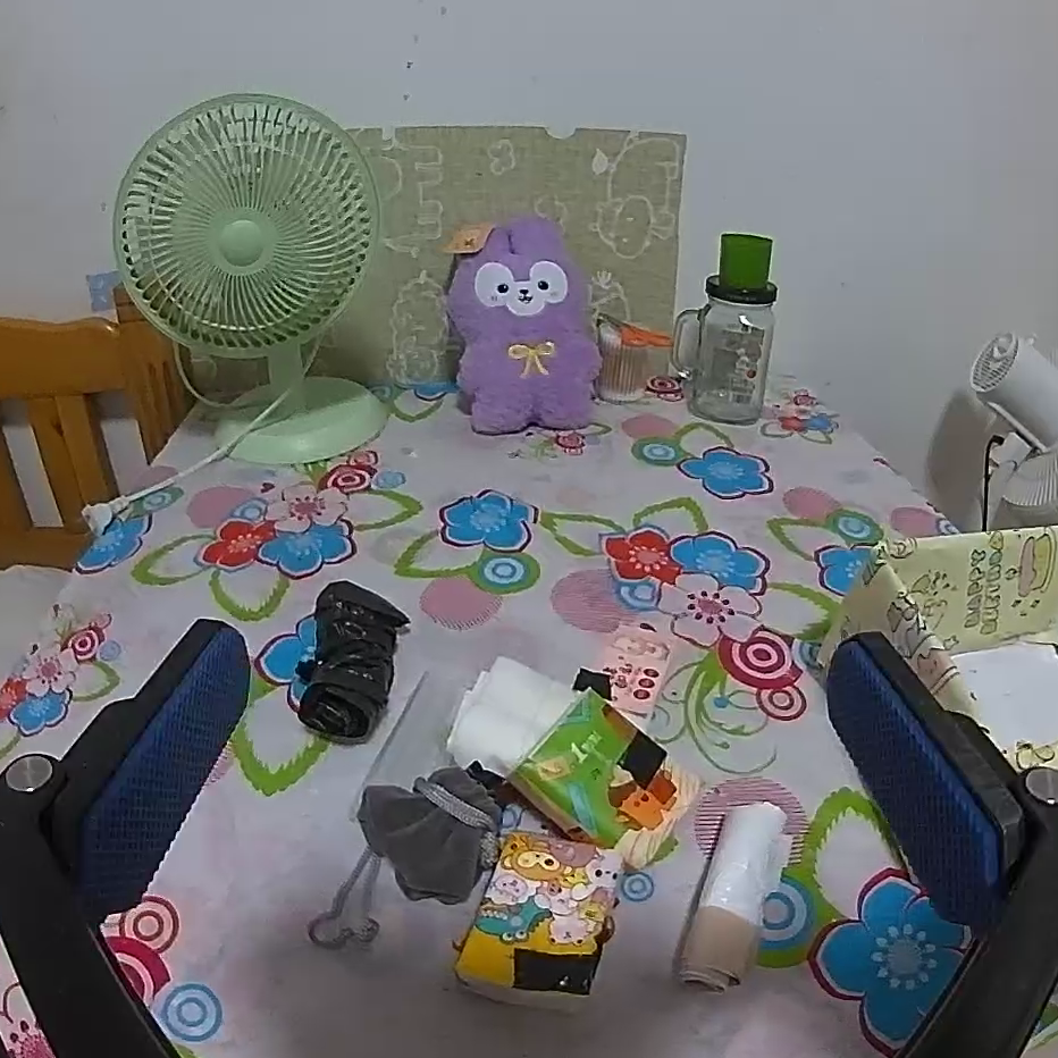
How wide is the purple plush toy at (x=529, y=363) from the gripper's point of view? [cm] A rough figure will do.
approximately 13 cm
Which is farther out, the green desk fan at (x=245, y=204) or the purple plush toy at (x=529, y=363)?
the purple plush toy
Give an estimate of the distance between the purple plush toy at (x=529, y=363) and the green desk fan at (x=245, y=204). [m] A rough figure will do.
approximately 0.30 m
